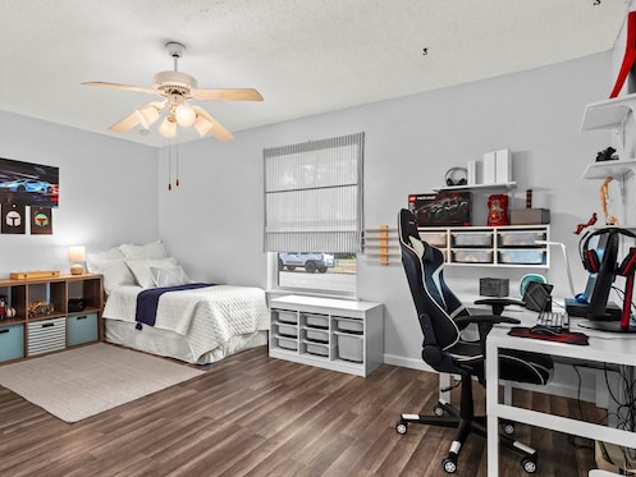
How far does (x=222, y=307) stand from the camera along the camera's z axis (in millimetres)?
4080

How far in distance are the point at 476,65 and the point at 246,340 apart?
3418 mm

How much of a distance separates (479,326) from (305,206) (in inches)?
103

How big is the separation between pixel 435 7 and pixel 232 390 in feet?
10.2

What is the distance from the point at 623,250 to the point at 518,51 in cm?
161

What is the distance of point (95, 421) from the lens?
2703mm

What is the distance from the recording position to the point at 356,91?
393cm

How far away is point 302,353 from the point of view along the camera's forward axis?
4.14 m

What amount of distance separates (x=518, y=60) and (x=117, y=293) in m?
4.57

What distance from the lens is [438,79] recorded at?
371cm

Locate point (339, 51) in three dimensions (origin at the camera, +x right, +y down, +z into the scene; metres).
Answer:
(0.15, -1.39, 3.12)

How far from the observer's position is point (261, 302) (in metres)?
4.69

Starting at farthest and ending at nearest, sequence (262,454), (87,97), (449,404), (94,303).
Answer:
(94,303)
(87,97)
(449,404)
(262,454)

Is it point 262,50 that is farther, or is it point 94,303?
point 94,303

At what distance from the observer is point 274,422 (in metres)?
2.78

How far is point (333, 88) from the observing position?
12.6ft

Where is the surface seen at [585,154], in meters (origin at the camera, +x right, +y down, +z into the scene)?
(2.04, -0.65, 3.36)

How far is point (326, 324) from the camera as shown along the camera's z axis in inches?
158

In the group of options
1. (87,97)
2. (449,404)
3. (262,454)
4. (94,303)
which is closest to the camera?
(262,454)

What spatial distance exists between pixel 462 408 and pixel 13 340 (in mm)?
4169

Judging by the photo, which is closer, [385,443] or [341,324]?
[385,443]

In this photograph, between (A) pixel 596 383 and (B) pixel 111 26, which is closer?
(B) pixel 111 26

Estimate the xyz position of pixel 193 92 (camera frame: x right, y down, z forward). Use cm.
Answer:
(-88, -103, 286)
